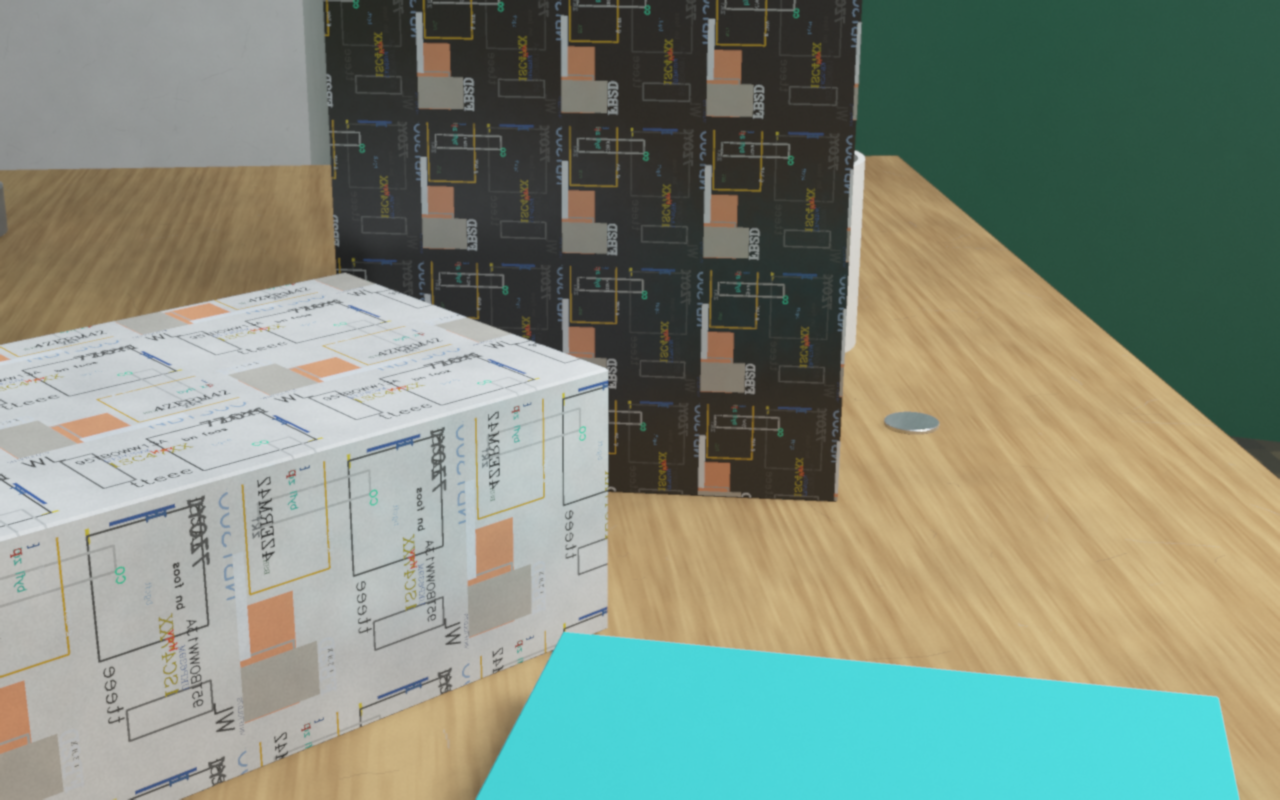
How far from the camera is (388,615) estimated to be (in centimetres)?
54.6

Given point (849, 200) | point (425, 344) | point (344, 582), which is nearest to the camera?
point (344, 582)

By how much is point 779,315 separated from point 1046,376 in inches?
8.76

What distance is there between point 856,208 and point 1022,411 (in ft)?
0.431

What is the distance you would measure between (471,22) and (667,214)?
101mm

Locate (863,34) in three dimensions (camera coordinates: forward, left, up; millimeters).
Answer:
(3439, -421, 689)

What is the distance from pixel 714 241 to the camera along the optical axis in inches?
27.09

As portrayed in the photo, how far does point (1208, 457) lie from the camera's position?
769mm

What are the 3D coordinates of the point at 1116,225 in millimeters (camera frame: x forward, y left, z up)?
(3399, -888, 325)

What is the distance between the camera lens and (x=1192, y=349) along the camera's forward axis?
11.242ft

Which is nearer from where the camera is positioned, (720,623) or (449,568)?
(449,568)

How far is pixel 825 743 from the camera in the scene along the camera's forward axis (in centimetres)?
49.9

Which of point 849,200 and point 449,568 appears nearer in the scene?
point 449,568

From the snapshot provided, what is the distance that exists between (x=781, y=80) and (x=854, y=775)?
11.13 inches

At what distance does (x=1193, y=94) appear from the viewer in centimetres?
328.1

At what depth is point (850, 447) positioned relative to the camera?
77.7cm

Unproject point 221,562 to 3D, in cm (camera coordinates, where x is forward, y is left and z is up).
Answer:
(50.1, 11.5, -4.5)

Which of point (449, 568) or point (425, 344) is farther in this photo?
point (425, 344)

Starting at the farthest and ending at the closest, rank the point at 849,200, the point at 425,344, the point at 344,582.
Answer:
the point at 849,200 → the point at 425,344 → the point at 344,582

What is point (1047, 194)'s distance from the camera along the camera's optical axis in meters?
3.422

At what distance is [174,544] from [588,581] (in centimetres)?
15.7

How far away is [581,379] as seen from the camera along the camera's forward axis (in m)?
0.576
